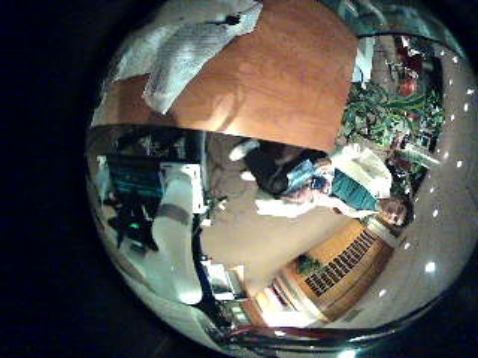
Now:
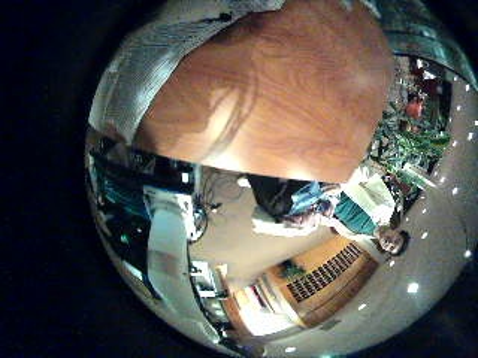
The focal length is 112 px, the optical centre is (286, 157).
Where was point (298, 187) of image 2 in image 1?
[292, 166]
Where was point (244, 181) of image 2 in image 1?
[246, 174]
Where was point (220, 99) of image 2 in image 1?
[216, 89]
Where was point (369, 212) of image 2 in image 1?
[366, 186]
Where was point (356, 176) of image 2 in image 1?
[347, 152]
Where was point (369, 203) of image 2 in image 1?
[365, 177]
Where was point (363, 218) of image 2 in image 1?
[362, 193]
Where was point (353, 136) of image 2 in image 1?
[320, 106]
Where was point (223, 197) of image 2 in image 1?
[229, 193]
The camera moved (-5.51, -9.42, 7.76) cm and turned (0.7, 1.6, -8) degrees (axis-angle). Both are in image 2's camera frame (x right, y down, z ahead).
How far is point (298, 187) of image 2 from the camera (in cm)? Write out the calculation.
In image 1: (292, 166)
Lens distortion: small
Corrected for the turn = (292, 166) rotated by (-0.7, -1.6, 8) degrees = (287, 168)
Disparity in y = 168 − 187 = -19 px
Pixels from centre = 168 − 157 = 11 px
Depth = (focal length × move down − pixels from centre × move ahead) ÷ disparity = (112 × (-9.42) − 11 × 7.76) ÷ (-19) = (-1055.04 − 85.36) ÷ (-19) = -1140.4 ÷ (-19) = 60.0 cm
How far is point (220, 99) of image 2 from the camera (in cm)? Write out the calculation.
In image 1: (216, 89)
Lens distortion: too large to triangulate
Depth ≈ 11.6 cm
